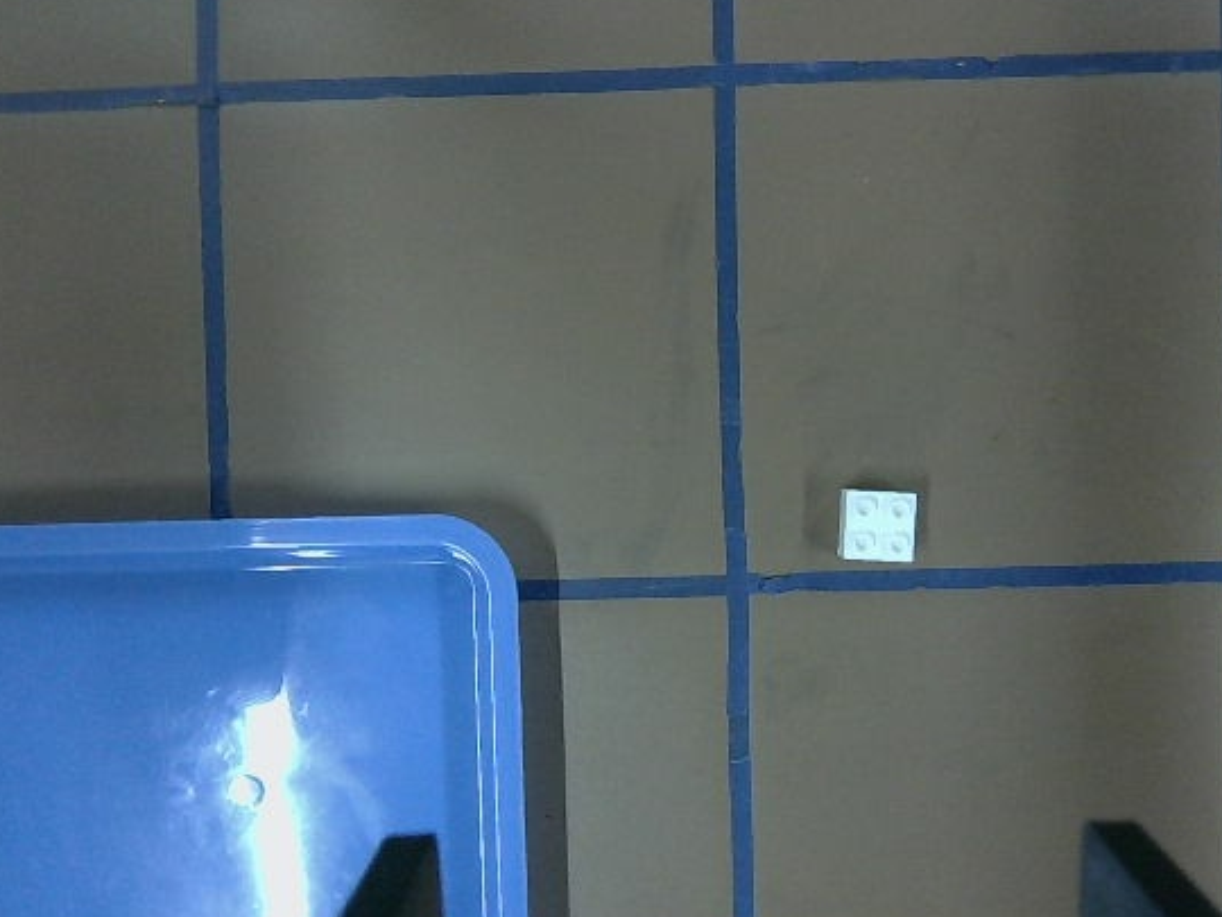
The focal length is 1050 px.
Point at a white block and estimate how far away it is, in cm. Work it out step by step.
Location: (881, 519)
Endpoints: (840, 524), (915, 528)
Span in pixels = √((915 − 840)² + (528 − 524)²) = 75 px
Real span ≈ 3.4 cm
Depth = focal length × real span / span in pixels = 1050 × 3.4 / 75 = 47.6 cm
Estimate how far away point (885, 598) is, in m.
0.498
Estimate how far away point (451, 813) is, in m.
0.505
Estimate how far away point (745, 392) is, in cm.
49.5
